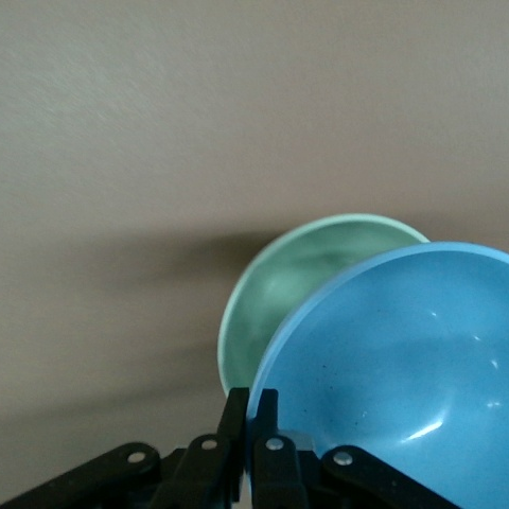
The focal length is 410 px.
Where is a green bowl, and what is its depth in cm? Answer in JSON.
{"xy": [285, 286], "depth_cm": 23.7}
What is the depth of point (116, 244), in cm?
23.1
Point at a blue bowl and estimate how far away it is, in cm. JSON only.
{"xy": [434, 371], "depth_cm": 17.3}
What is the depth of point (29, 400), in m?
0.237
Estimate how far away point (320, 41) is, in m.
0.235
